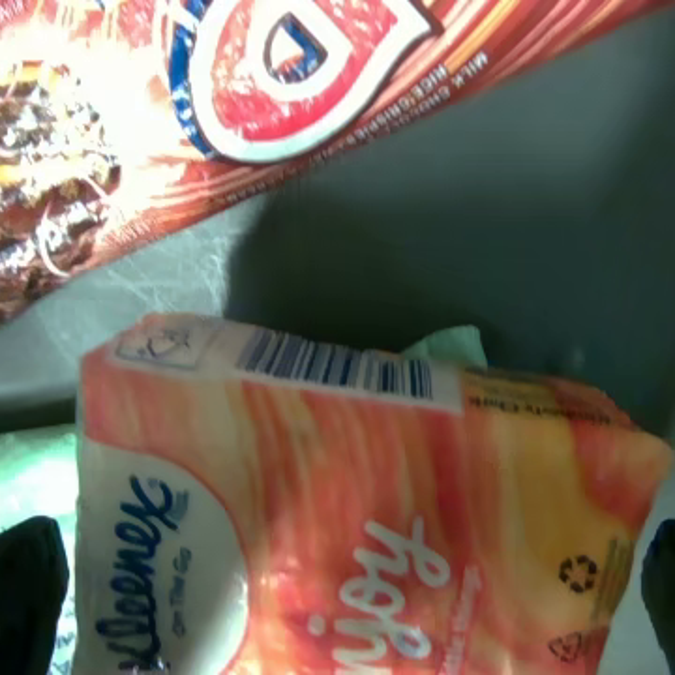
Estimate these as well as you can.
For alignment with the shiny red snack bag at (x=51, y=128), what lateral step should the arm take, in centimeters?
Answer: About 4.2 cm left, I think.
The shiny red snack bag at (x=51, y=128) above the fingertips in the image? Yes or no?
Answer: Yes.
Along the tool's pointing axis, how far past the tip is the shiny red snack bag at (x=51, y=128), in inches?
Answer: 0.8 in along the approach axis.
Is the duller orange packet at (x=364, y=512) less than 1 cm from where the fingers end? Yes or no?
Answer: No
